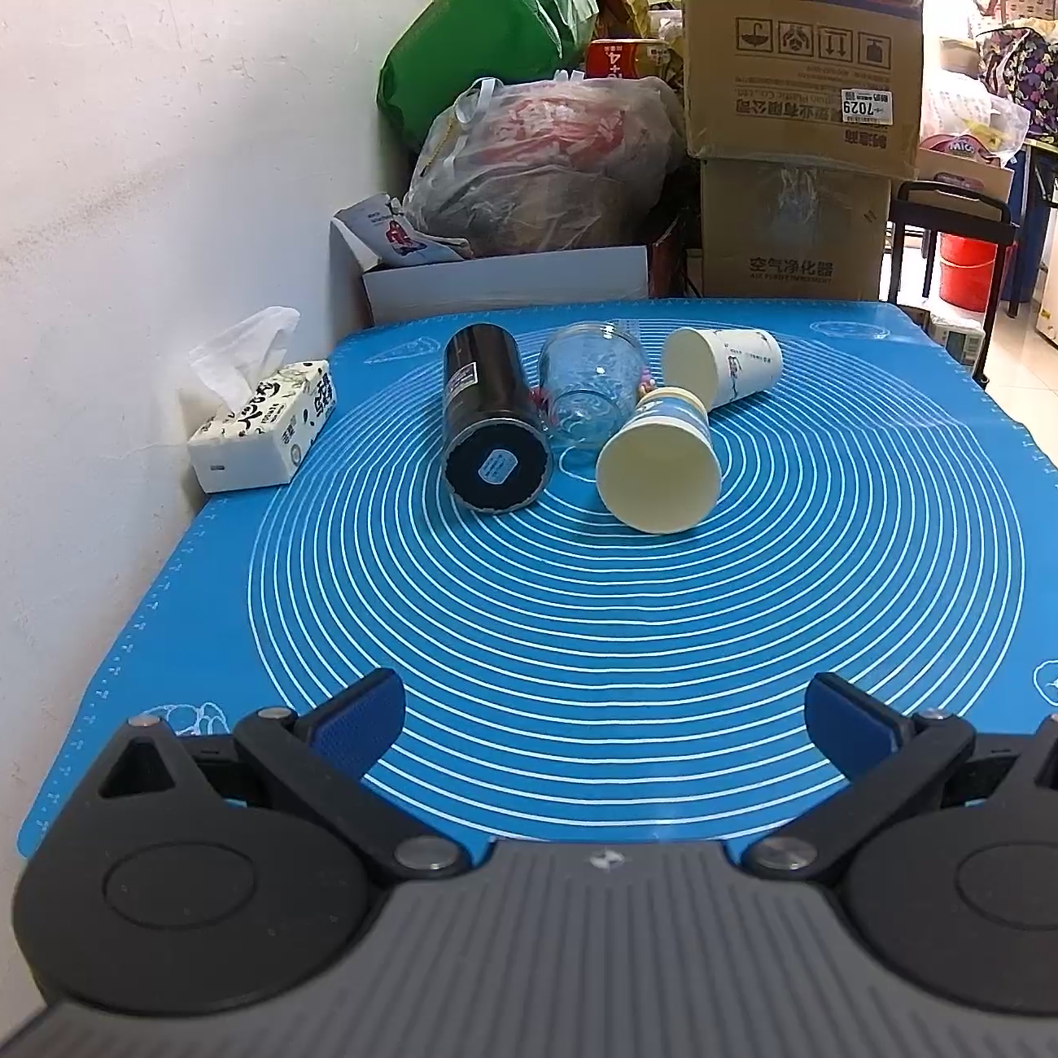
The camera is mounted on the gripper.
Going to the black cylinder at [495, 442] after the white paper cup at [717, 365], would the gripper head right or left? left
If I tell someone standing where the camera is to look right of the white paper cup to find the black cylinder at [495, 442], is that correct advice? no
